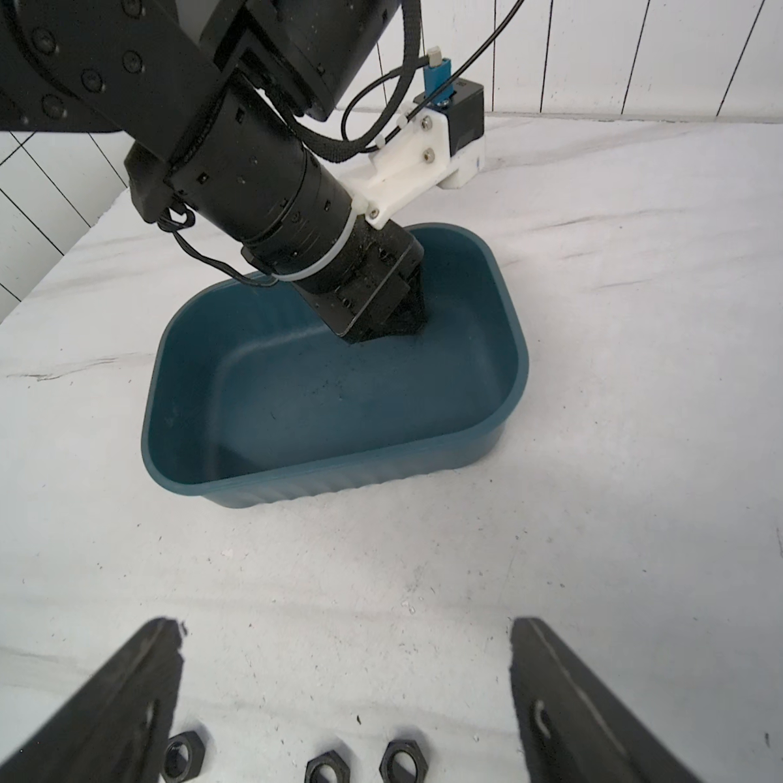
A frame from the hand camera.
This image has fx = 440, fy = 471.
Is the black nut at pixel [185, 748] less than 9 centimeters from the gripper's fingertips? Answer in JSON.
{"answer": false}

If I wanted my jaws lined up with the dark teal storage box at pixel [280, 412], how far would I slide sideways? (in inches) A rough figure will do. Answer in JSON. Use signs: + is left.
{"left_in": 2}

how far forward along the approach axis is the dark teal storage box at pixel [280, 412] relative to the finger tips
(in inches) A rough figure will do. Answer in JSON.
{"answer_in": 10}

